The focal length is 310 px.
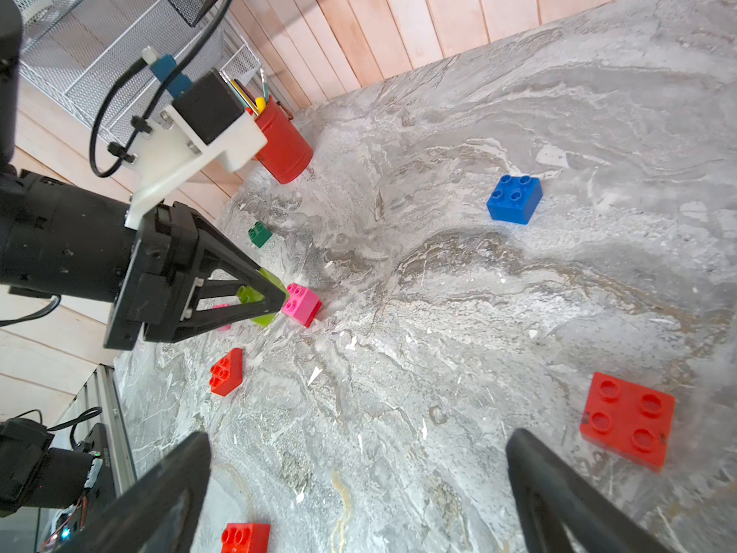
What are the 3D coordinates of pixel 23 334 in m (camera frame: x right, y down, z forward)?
(-0.668, 0.105, 0.580)

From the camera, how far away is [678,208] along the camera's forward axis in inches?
8.32

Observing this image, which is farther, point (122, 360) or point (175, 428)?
point (122, 360)

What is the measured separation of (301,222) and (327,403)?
29.2 cm

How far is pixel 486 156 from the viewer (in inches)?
13.30

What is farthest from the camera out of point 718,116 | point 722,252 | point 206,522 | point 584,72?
point 584,72

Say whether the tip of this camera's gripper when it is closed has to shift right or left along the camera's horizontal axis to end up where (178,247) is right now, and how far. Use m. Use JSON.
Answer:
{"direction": "left", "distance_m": 0.109}

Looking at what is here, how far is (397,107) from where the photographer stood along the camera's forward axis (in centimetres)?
51.1

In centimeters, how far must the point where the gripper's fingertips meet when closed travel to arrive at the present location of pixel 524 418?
14.9

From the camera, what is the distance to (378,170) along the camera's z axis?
446 millimetres

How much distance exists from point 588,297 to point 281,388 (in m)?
0.289

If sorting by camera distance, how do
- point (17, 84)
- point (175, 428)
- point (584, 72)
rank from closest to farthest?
point (17, 84), point (584, 72), point (175, 428)

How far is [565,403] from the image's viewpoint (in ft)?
0.632

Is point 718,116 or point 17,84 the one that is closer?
point 17,84

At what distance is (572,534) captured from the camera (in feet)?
0.231

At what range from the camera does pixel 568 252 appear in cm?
23.7

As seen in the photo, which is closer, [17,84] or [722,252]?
[17,84]

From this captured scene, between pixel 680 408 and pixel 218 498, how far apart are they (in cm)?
36.9

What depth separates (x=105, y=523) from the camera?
6.2cm

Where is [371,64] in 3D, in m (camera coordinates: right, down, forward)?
(0.006, -0.380, 0.589)

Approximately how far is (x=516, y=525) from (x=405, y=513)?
0.227ft

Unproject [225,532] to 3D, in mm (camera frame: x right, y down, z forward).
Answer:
(-119, 197, 255)

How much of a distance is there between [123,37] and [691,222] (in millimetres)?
828

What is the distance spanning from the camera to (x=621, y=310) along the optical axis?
20.0cm

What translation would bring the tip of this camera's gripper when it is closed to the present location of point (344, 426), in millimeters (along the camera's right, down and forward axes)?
(-19, 71, 172)

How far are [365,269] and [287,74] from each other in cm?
62.1

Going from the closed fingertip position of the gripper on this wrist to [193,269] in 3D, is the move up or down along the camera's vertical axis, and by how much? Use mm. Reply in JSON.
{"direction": "up", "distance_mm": 53}
